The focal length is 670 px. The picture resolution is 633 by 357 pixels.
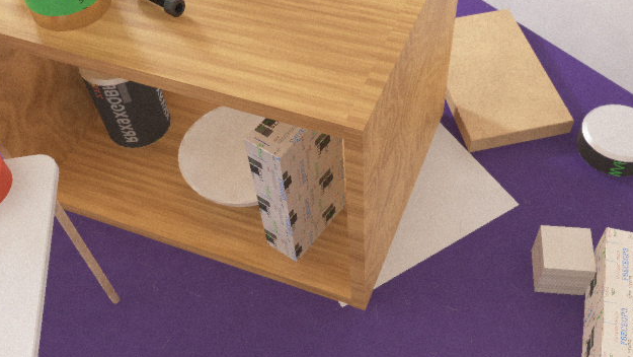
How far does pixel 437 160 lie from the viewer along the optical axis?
30.51 inches

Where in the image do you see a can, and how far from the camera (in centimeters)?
(618, 140), 73.3 centimeters

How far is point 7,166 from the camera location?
539mm

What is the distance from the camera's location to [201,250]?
27.91 inches

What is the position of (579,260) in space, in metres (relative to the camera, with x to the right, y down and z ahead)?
(0.251, 0.078, 0.632)

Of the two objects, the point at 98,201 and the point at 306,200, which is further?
the point at 98,201

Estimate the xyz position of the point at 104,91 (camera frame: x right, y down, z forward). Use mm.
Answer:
(-222, -91, 718)

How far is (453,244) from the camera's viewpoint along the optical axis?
0.707 meters

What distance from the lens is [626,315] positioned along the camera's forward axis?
570mm

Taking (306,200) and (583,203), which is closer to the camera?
(306,200)

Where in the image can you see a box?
(295,183)

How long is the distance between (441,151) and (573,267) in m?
0.216

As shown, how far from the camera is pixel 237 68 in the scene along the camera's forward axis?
1.634 feet

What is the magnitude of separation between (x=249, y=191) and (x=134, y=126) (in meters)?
0.150

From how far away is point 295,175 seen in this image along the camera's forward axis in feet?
1.952

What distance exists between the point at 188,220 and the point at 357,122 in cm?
32.8

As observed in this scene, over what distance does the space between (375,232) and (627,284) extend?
0.228m

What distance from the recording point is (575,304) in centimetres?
65.7
